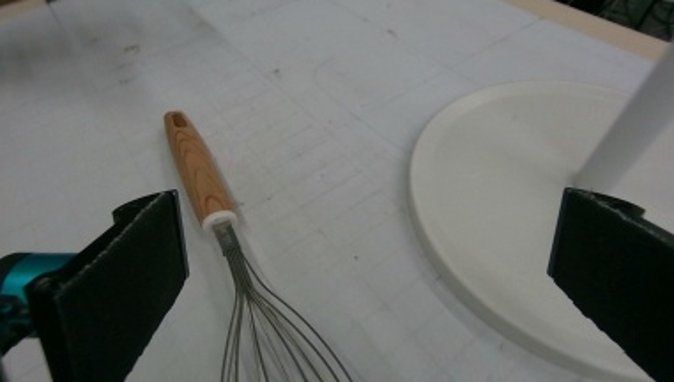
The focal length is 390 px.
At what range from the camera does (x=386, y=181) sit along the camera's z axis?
246mm

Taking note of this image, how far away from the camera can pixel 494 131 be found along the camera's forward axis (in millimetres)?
255

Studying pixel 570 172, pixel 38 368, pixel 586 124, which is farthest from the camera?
pixel 586 124

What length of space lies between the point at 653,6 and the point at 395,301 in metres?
1.75

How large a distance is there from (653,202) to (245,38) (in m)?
0.34

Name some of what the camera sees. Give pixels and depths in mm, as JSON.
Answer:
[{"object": "whisk", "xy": [216, 195], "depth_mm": 218}]

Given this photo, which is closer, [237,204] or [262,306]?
[262,306]

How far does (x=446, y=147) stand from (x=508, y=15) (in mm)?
216

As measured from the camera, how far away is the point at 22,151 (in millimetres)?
281

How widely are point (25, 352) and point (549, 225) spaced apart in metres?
0.28

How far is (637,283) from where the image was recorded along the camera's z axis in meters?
0.07

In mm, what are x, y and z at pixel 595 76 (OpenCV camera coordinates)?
(201, -89, 302)

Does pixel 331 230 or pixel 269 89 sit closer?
pixel 331 230

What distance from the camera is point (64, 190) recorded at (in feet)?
0.83

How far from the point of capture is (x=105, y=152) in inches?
10.88

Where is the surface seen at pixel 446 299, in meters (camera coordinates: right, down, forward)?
(0.055, 0.054, 0.194)

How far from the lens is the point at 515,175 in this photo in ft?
0.75

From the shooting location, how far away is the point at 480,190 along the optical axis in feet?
0.73
